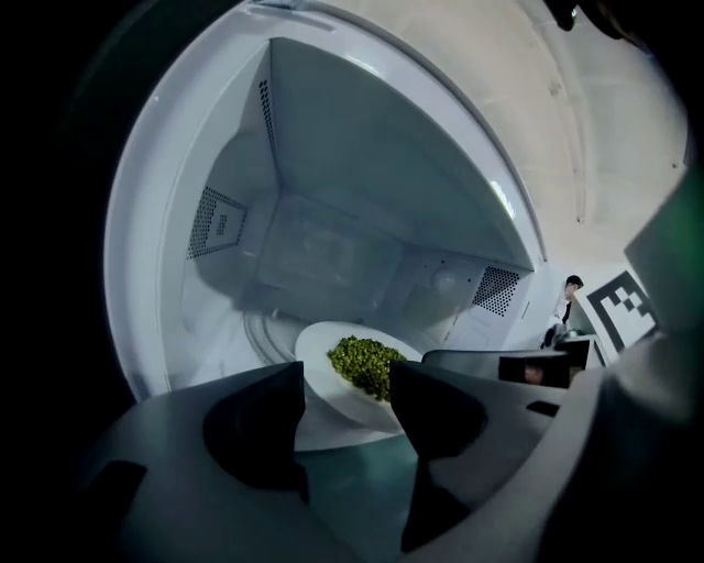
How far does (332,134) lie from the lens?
87mm

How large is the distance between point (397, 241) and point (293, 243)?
224mm

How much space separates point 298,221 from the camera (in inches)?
11.46

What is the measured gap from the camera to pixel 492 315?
0.571 feet

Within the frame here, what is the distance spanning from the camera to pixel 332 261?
33.8 cm

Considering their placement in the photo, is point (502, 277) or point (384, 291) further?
point (384, 291)

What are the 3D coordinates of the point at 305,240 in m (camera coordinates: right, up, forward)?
(-0.088, 0.078, 0.307)

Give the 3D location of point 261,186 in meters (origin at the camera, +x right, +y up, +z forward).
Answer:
(-0.106, 0.112, 0.166)

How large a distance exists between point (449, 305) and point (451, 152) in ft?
0.731

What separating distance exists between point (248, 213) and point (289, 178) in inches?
3.04

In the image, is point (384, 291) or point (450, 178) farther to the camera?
point (384, 291)

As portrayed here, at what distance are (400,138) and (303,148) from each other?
0.084 metres

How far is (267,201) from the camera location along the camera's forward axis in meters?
0.225

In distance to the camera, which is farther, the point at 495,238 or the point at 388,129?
the point at 495,238

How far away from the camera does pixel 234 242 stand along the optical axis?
194mm

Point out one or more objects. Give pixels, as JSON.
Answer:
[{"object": "white plate", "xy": [330, 379]}]

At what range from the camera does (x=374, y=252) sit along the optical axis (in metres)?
0.360

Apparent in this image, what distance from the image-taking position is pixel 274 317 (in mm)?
189
